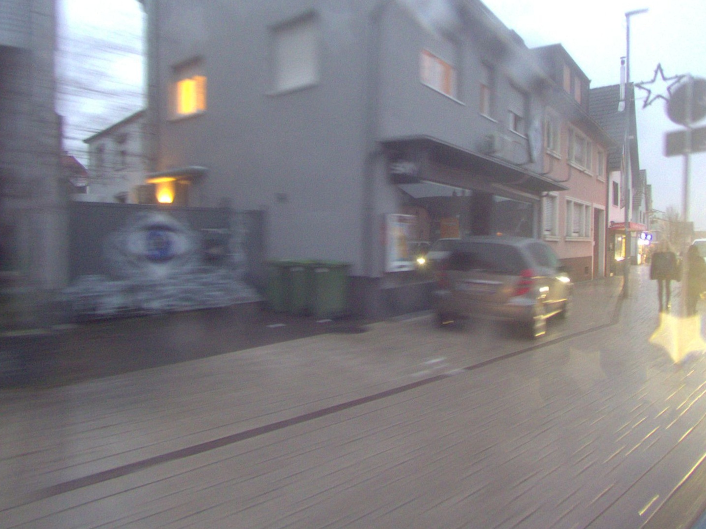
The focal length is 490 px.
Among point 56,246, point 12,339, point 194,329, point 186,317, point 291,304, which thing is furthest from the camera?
point 291,304

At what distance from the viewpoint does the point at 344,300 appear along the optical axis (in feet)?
30.0

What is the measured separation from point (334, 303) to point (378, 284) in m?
0.90

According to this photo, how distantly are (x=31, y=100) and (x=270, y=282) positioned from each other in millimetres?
6097

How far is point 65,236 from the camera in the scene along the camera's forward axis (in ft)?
26.8

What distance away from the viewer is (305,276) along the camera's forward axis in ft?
31.0

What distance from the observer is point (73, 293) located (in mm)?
8222

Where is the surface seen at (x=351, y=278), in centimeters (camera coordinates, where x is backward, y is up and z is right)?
(-942, -26, -3)

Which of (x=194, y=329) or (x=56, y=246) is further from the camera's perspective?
(x=194, y=329)

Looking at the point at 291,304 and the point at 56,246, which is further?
the point at 291,304

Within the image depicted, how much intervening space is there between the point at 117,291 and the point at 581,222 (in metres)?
19.7

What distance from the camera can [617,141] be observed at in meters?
25.3

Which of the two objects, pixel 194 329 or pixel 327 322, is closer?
pixel 194 329

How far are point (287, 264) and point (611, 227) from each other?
907 inches

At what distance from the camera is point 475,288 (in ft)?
25.7

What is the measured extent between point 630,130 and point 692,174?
2796 cm

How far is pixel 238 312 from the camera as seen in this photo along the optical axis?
964 cm

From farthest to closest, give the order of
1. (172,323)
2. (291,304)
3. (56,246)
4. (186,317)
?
1. (291,304)
2. (186,317)
3. (172,323)
4. (56,246)

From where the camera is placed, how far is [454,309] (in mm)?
8080

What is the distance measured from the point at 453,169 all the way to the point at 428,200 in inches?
305

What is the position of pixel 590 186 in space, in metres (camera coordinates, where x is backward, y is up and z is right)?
(-22.38, 3.43, 10.91)

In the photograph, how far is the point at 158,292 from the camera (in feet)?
30.1

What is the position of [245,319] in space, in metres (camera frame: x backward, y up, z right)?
(-8.89, -0.97, -1.96)
